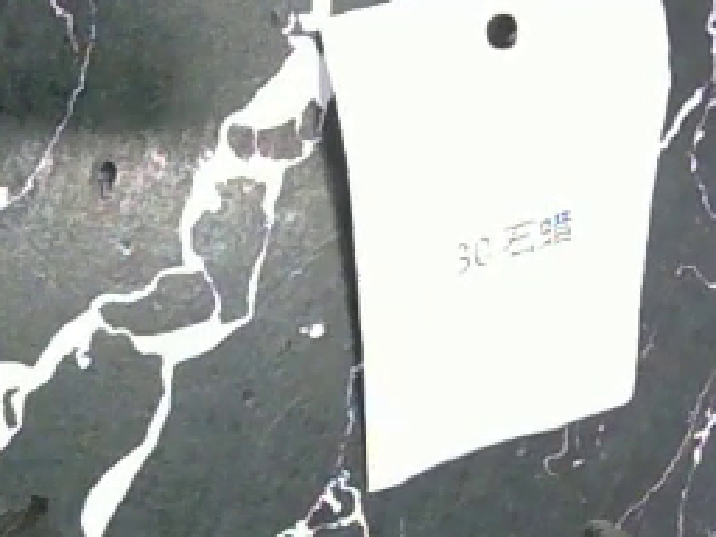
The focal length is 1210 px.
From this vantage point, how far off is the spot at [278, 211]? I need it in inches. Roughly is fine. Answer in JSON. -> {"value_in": 8}
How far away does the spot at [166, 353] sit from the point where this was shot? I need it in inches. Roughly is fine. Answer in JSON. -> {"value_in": 8}
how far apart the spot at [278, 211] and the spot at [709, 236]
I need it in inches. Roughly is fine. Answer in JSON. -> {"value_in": 4}
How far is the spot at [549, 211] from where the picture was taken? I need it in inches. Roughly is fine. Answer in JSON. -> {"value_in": 9}
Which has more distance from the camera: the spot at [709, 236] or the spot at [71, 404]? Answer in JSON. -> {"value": "spot at [709, 236]"}
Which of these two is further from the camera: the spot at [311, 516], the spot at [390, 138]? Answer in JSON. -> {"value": "spot at [311, 516]"}
